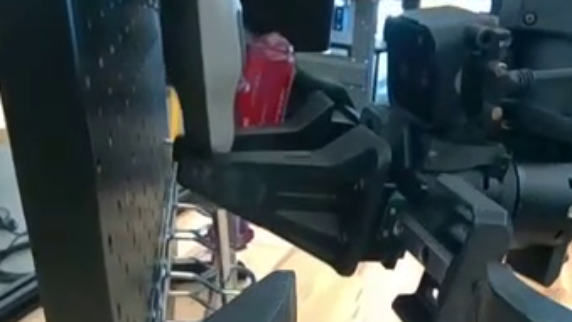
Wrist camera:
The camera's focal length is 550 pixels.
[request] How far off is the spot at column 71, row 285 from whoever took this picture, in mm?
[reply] 160mm
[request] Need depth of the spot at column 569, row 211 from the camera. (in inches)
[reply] 10.5in
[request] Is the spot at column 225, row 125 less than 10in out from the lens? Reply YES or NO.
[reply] YES
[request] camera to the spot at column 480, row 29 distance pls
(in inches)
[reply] 8.6in
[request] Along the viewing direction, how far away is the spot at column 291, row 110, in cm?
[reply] 27.2cm
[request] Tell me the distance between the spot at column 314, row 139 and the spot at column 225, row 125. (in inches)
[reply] 2.1in
